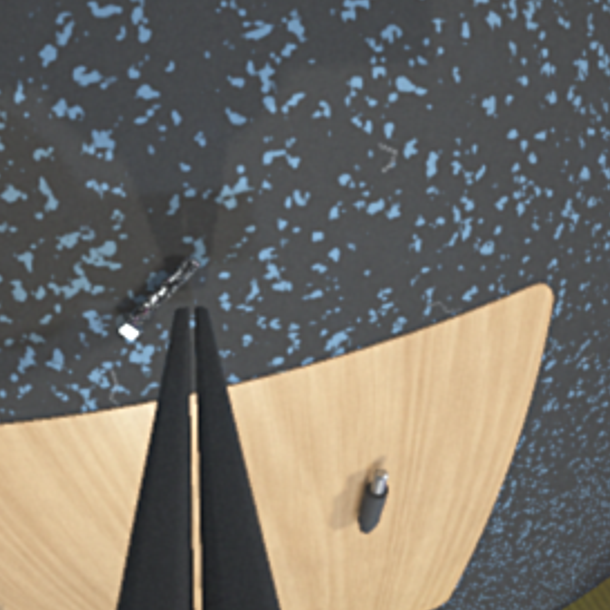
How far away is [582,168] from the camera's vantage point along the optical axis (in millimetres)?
138

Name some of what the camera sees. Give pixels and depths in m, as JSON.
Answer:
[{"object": "plug", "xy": [374, 501], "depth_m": 0.174}, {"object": "bolt", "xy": [155, 298], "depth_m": 0.108}]

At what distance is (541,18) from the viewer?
107 mm

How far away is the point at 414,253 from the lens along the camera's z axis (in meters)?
0.130

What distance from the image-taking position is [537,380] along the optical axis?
18.6cm

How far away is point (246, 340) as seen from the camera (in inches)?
5.05

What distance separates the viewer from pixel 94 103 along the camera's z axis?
0.085 m
